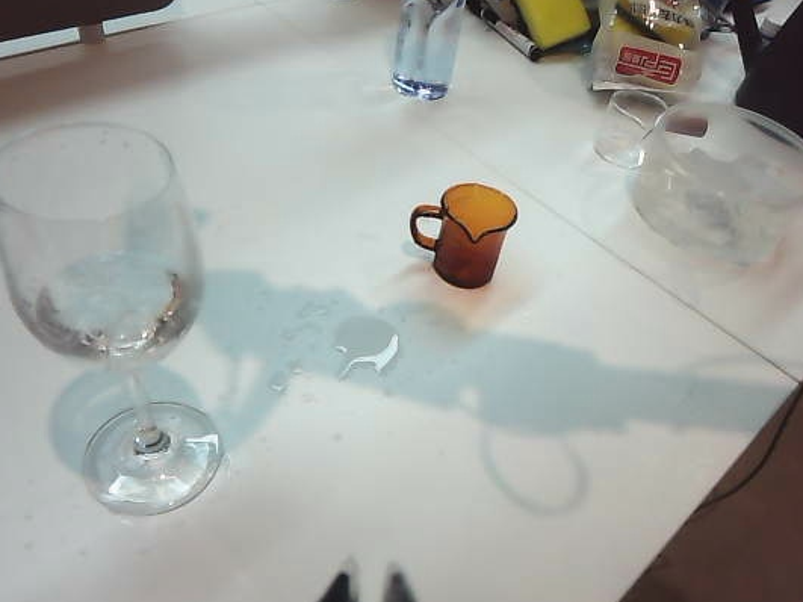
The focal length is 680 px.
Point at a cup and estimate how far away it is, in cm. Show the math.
Position in the image: (475, 212)
Edge pixels: (438, 275), (478, 183)
Apparent span = sqrt((478 - 438)^2 + (275 - 183)^2) = 100 px
Real span: about 7.6 cm
Distance = focal length * real span / apparent span = 680 * 7.6 / 100 = 51.7 cm
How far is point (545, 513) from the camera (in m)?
0.417
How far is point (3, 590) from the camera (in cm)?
33.8
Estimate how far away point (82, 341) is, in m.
0.278
